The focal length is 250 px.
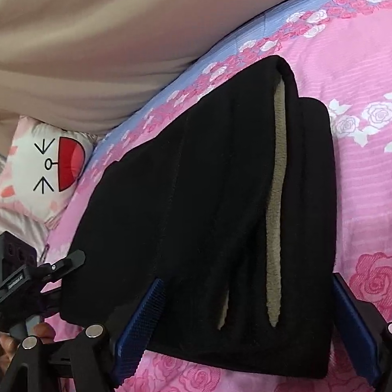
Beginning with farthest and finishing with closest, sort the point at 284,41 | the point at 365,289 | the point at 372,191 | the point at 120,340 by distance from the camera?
1. the point at 284,41
2. the point at 372,191
3. the point at 365,289
4. the point at 120,340

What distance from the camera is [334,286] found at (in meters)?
0.090

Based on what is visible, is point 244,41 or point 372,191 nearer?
point 372,191

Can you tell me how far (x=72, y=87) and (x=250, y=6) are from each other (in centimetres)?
51.1

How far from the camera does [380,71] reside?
150mm

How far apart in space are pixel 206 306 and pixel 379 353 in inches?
2.95

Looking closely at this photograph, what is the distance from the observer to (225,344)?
97mm

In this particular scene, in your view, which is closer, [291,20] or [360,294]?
[360,294]

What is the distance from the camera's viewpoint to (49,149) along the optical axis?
2.591 ft

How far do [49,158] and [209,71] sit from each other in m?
0.658

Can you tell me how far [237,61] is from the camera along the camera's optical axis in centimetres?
38.0

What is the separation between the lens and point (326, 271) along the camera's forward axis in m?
0.101

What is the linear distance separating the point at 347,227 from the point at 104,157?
690 mm

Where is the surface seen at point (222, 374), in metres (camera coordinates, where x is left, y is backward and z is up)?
(-0.011, -0.121, -0.106)

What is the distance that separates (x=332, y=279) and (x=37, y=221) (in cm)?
98.5

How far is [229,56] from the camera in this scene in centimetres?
42.1

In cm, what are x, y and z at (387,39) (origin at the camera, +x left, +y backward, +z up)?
(-18.2, -16.1, 17.0)

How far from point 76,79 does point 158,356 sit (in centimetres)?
68.2

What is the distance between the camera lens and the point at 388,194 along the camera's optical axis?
107mm

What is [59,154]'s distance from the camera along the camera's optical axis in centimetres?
80.8

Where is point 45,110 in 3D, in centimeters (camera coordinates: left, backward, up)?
(52.9, -70.5, 29.5)

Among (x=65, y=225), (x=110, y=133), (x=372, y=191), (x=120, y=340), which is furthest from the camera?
(x=110, y=133)

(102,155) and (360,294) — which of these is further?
(102,155)
